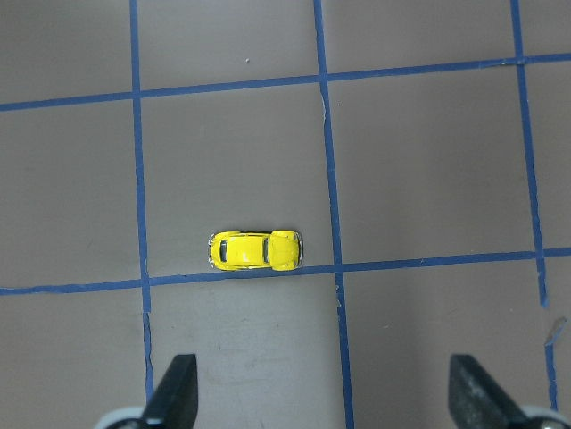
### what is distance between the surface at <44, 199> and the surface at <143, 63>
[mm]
216 millimetres

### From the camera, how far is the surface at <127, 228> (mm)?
522 millimetres

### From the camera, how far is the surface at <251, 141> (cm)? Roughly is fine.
52 centimetres

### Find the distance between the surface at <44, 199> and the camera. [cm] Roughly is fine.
53 centimetres

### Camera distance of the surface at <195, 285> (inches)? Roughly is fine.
20 inches

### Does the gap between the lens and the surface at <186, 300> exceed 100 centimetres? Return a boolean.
false

